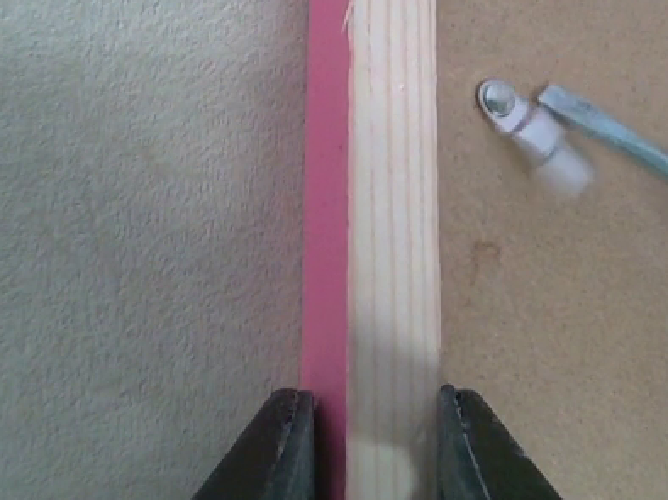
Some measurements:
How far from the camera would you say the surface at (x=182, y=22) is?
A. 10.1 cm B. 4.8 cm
A.

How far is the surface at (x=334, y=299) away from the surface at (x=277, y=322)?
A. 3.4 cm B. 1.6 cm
B.

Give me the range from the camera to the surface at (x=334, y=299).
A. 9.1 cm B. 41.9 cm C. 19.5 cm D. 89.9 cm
A.

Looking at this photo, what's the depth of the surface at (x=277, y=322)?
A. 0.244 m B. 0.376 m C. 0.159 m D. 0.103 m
D.

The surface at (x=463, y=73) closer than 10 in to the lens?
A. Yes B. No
A.

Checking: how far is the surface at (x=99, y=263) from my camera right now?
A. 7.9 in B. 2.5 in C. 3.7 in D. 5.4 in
C.

